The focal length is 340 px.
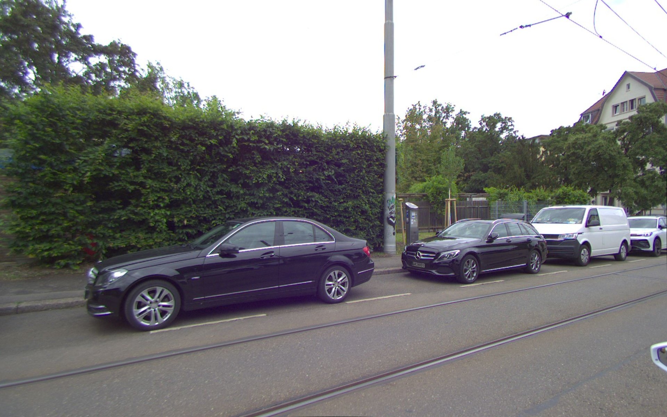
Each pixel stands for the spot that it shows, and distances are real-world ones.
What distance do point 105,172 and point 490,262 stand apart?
8.96 meters

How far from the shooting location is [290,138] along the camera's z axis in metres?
9.74

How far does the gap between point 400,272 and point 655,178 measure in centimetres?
2399

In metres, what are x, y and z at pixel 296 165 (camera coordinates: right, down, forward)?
(-1.27, -1.41, 10.93)

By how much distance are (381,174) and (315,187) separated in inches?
93.6

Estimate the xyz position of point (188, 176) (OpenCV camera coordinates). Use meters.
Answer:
(-3.54, -0.79, 8.21)

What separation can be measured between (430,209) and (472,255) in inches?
536

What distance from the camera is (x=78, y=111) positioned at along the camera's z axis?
7.39 m

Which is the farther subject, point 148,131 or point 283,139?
point 283,139

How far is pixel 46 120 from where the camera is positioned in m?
7.03

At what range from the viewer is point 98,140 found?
26.1ft

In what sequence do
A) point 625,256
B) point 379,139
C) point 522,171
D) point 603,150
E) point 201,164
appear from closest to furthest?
point 201,164
point 379,139
point 625,256
point 603,150
point 522,171

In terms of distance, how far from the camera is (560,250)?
10787 millimetres

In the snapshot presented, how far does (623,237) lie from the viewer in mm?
12748

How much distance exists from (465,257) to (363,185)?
14.0ft

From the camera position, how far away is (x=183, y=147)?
26.3ft

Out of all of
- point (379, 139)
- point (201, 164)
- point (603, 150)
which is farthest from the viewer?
point (603, 150)

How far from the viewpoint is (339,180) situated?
10.7m

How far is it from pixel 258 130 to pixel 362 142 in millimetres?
3467

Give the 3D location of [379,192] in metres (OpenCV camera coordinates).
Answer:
(1.56, -0.65, 12.37)

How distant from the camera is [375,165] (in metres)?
11.4

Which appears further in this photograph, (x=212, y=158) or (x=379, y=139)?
(x=379, y=139)

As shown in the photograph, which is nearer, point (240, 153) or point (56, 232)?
point (56, 232)
